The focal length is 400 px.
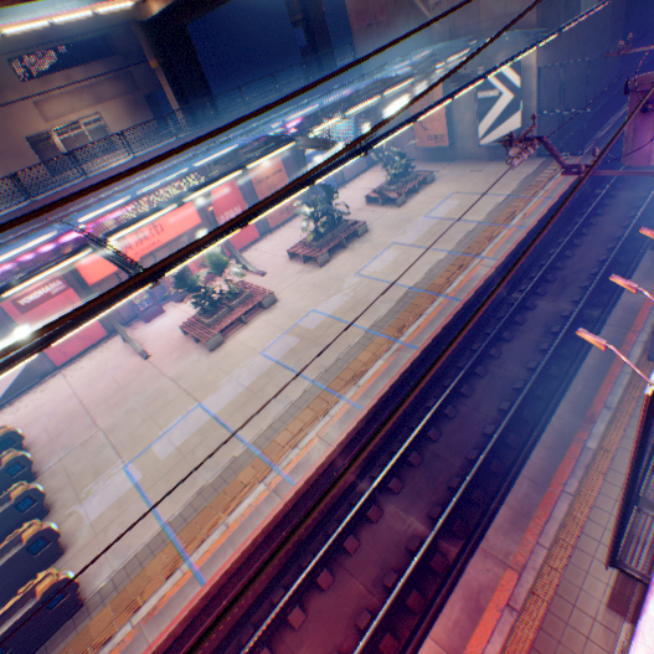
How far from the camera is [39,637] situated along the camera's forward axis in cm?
989

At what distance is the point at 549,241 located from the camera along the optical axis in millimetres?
18659

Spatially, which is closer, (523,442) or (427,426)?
(523,442)

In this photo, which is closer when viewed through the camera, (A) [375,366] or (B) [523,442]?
(B) [523,442]

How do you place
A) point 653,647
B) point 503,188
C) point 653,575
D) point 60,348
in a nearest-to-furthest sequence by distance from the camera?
point 653,647 < point 653,575 < point 60,348 < point 503,188

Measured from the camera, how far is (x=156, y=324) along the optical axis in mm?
20894

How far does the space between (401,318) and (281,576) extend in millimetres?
9255

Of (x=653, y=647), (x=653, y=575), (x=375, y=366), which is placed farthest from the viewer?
(x=375, y=366)

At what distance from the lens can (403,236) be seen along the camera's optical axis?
20.5 meters

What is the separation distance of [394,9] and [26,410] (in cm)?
2952

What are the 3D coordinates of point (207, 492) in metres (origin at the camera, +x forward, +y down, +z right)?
(11.92, 4.79, -3.46)

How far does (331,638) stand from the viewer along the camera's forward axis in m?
9.36

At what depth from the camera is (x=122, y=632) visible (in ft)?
31.7

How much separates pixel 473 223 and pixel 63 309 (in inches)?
798

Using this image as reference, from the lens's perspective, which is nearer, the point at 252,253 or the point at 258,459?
the point at 258,459

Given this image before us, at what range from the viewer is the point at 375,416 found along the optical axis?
42.2 ft

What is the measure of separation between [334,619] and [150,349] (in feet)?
46.0

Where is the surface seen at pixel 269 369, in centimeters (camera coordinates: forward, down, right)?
(1536, 159, -216)

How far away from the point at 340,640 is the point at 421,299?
36.4 ft

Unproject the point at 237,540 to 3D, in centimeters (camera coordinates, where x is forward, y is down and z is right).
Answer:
(1051, 545, -227)

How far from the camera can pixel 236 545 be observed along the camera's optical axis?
34.2 feet

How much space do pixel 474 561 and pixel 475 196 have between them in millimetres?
18648

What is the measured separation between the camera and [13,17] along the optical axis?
18.6 m
